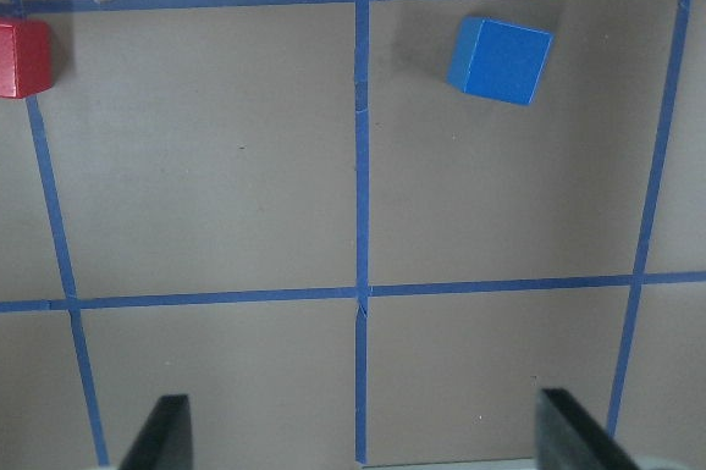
What is the Euclidean distance from the gripper fingertips to the blue block? Report lengths in centimeters.

about 28.3 cm

